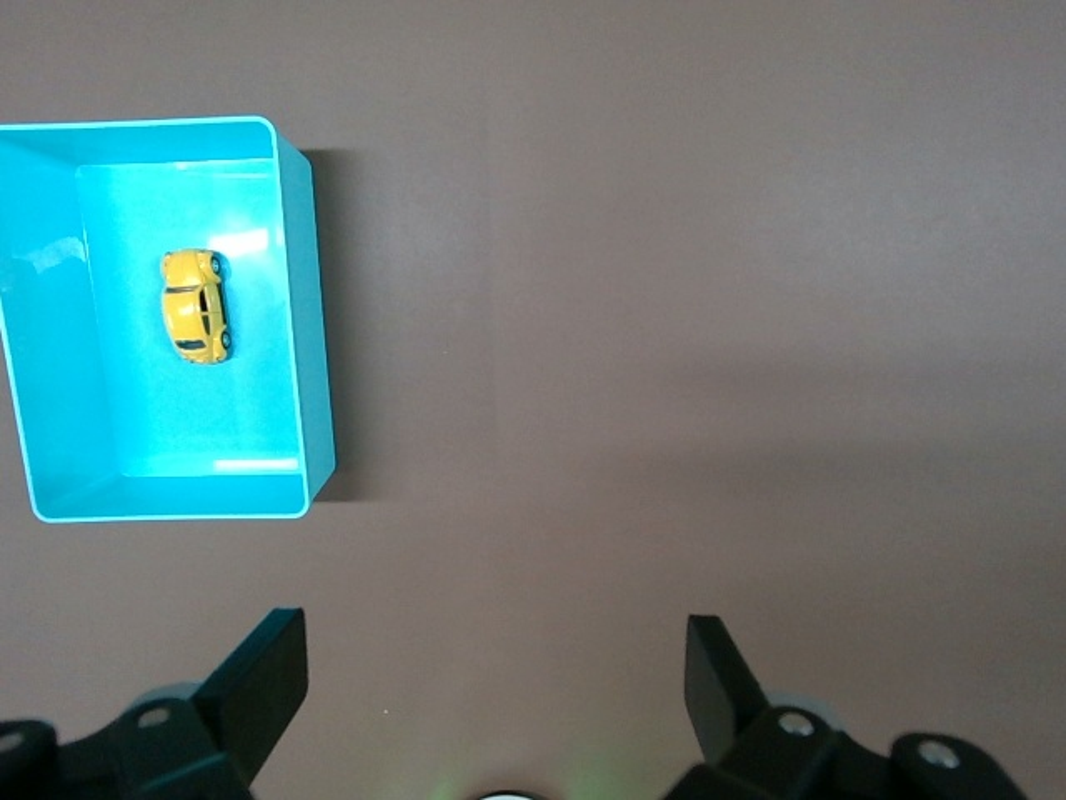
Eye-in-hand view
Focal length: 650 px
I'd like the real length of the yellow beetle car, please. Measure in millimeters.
Around 100 mm, longest side.

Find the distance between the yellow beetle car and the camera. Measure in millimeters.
That's 569 mm.

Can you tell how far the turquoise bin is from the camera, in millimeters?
Close to 632 mm.

